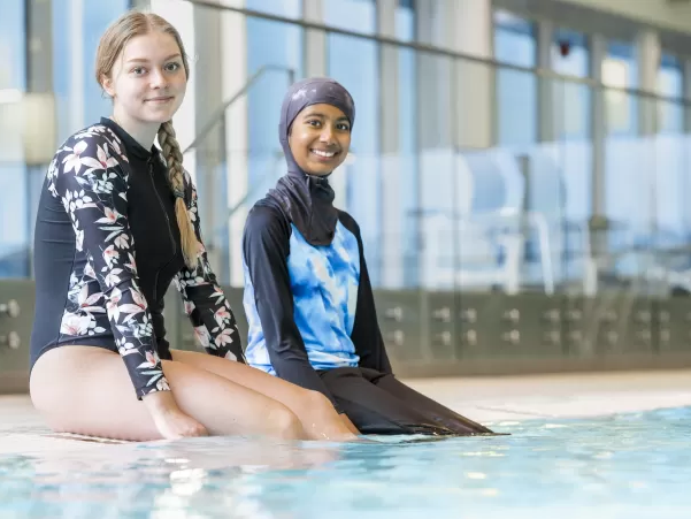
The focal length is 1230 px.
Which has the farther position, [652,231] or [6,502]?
[652,231]

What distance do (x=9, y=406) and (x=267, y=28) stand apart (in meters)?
3.25

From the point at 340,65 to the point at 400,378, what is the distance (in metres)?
2.24

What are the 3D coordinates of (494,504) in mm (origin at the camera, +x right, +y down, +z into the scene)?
(289, 473, 2385)

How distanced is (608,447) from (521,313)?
649cm

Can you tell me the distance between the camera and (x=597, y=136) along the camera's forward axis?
11.2m

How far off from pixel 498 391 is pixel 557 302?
11.7 feet

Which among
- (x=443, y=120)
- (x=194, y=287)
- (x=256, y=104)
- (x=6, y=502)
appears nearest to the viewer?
(x=6, y=502)

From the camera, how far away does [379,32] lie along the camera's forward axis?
8.97m

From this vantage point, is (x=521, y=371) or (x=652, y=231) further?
(x=652, y=231)

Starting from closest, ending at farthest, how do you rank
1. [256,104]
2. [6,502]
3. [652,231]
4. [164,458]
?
[6,502], [164,458], [256,104], [652,231]

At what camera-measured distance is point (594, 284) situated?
35.8 feet

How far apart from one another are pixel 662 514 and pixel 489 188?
7658 millimetres

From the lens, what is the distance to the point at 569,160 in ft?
35.3

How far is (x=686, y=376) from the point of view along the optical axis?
936cm

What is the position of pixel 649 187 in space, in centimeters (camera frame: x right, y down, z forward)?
(291, -70, 1185)

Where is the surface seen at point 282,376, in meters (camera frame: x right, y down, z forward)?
(-0.19, 0.36, 3.78)

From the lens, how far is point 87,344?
135 inches

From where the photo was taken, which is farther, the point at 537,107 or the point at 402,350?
the point at 537,107

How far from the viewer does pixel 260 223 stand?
12.8 ft

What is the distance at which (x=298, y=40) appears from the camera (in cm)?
810

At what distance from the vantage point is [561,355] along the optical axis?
10407 millimetres

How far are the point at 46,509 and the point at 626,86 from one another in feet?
33.5
